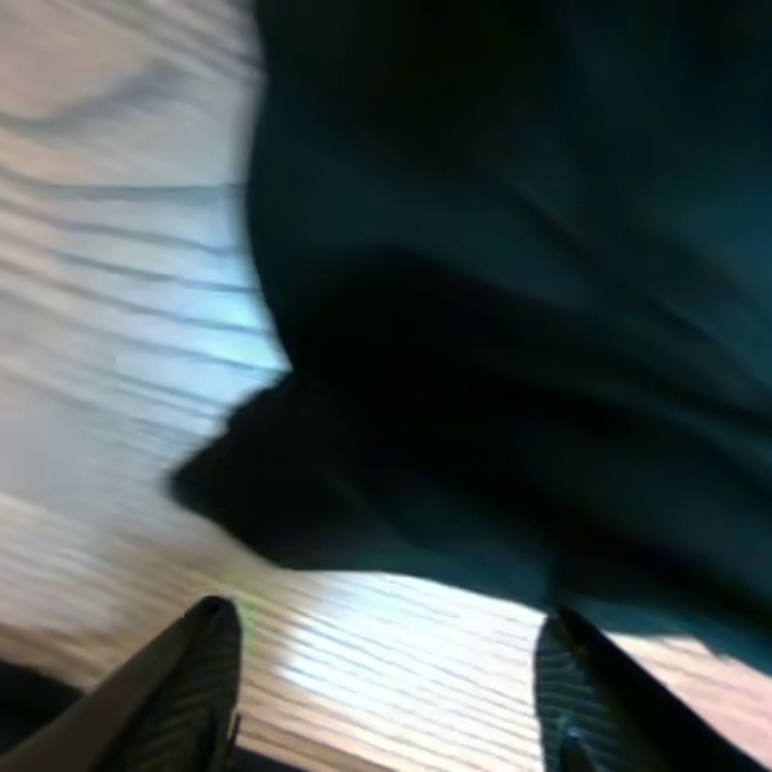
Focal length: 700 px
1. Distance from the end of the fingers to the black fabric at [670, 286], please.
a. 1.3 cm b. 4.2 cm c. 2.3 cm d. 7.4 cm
d
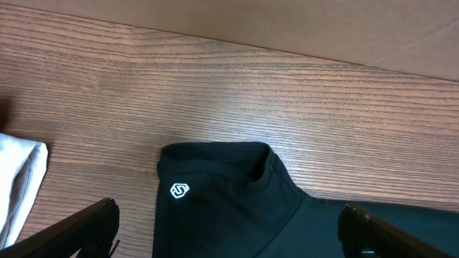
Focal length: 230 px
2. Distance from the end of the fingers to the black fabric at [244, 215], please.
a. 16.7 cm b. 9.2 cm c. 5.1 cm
a
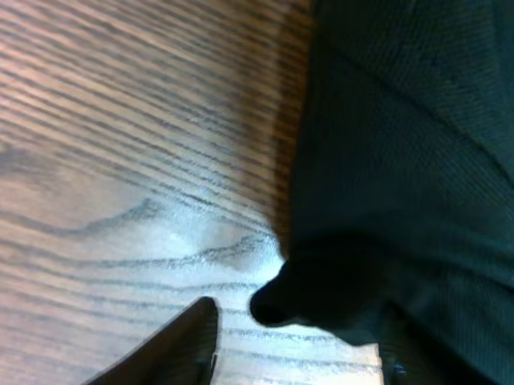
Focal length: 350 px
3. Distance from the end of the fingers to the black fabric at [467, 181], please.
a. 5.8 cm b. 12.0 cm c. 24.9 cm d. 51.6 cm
a
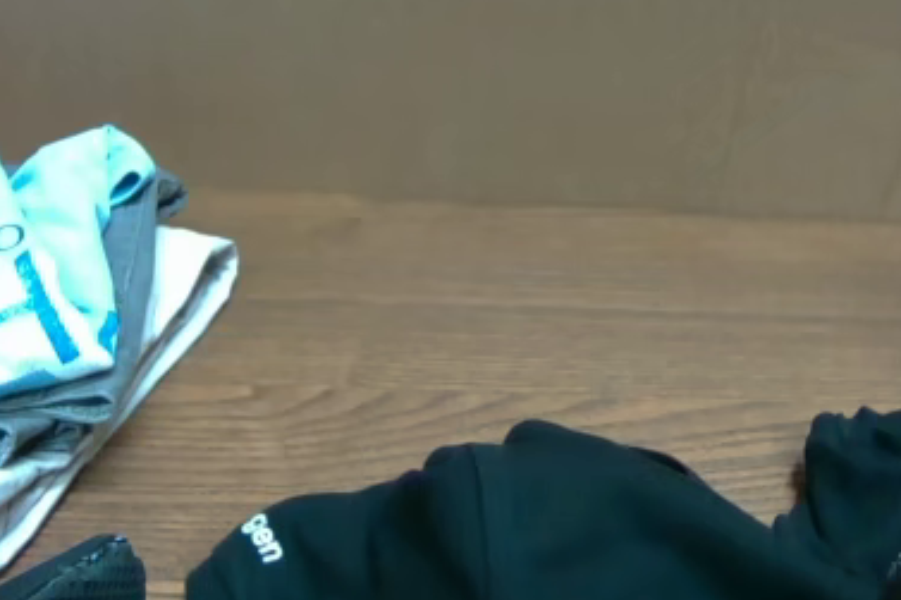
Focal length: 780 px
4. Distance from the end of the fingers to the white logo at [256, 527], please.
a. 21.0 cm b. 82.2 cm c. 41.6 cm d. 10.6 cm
a
